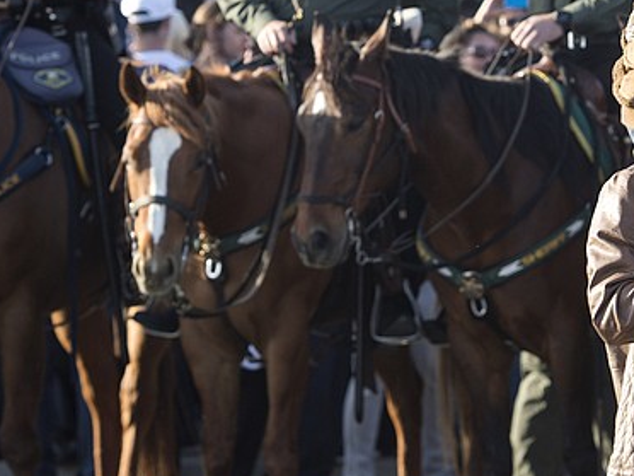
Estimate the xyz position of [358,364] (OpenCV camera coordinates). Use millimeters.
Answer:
(176, 530, 10029)

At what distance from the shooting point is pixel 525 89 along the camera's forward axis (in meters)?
9.54

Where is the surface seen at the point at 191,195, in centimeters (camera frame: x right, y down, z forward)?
(-49, -17, 935)

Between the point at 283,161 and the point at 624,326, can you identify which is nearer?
the point at 624,326

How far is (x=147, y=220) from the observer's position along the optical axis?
9.23 meters

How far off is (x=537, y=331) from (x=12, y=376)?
2210 mm

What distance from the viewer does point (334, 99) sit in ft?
29.7

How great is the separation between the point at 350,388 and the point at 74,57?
140 inches

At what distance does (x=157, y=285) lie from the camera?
914cm

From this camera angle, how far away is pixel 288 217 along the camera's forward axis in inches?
385

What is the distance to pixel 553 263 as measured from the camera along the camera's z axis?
30.8ft

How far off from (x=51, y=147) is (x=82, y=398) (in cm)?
272

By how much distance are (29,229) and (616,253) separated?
489 centimetres

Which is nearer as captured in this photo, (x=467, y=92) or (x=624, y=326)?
(x=624, y=326)

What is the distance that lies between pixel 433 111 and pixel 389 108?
253 mm

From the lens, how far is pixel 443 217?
9378 mm

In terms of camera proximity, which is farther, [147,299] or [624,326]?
[147,299]

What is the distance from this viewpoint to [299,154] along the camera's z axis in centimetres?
977

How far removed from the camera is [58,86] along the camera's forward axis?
10.2m

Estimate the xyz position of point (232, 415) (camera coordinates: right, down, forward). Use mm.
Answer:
(-347, 731, 9877)

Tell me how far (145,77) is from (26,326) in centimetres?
115
